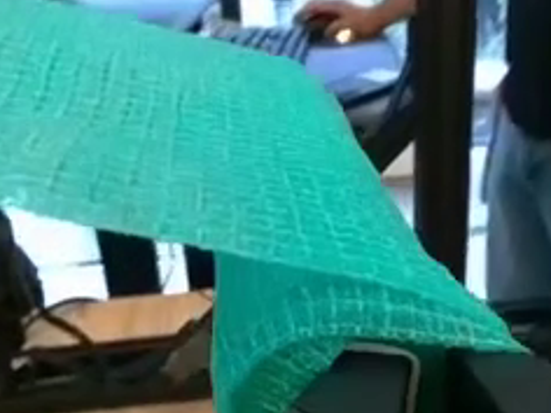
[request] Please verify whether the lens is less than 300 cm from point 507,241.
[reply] yep
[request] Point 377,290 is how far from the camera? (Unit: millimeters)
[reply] 98
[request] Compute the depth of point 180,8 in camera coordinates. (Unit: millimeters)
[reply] 1338
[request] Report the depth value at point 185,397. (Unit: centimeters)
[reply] 62.1
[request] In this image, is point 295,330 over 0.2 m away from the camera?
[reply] nope
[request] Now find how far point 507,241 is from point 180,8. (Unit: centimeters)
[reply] 68.9
